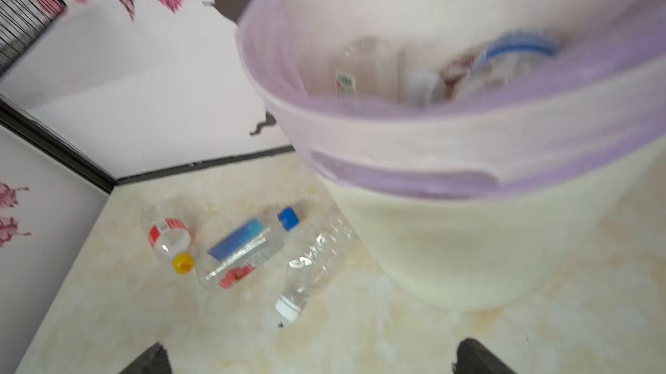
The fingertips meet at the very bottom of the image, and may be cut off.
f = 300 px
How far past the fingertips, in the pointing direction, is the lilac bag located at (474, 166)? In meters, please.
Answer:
That'd be 0.045 meters.
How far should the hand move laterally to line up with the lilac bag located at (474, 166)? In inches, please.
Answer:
It comes to 2.4 inches to the right.
